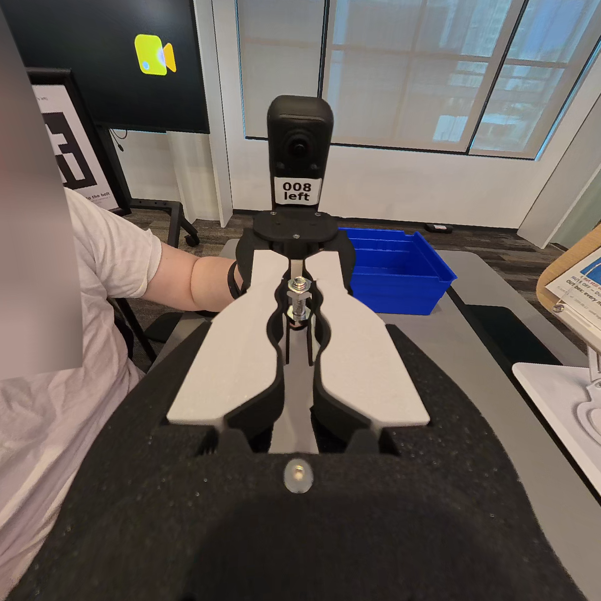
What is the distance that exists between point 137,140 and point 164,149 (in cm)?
24.9

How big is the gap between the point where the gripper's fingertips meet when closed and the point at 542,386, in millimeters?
483

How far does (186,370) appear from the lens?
7.5cm

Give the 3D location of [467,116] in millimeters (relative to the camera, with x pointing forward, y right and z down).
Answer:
(2417, 1604, -1763)

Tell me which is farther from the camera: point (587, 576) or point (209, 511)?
point (587, 576)

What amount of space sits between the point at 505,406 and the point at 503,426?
0.04m

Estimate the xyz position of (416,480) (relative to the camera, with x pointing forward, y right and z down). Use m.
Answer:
(0.048, 0.022, 0.035)

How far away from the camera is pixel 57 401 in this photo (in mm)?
292

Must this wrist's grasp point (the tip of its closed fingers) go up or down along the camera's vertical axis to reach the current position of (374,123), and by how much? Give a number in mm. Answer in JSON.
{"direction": "up", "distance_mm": 1719}

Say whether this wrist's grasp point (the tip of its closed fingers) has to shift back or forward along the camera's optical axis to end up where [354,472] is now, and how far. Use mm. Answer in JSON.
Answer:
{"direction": "back", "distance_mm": 93}

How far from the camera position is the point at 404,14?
2039mm

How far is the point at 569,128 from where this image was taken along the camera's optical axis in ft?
7.83

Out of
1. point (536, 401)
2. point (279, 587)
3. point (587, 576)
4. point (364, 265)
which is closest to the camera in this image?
point (279, 587)

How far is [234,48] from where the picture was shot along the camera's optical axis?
6.922 ft

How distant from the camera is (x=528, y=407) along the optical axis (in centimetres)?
37.3

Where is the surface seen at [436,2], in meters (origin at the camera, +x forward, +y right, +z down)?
(1.998, 1.075, -2.361)

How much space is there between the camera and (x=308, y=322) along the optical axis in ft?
0.50

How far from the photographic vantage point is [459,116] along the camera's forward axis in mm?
2418

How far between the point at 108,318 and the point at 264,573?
427 millimetres

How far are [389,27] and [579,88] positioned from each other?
1.77 metres

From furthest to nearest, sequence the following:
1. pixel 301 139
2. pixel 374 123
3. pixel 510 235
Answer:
pixel 510 235 > pixel 374 123 > pixel 301 139

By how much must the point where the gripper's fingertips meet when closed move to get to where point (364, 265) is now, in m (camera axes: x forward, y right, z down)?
(0.527, 0.172, -0.082)

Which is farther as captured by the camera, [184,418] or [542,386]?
[542,386]

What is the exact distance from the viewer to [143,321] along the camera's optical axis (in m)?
1.50

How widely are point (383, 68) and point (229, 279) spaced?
9.527 feet

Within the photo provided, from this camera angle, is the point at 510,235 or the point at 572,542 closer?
the point at 572,542

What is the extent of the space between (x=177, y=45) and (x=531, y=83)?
295.7 centimetres
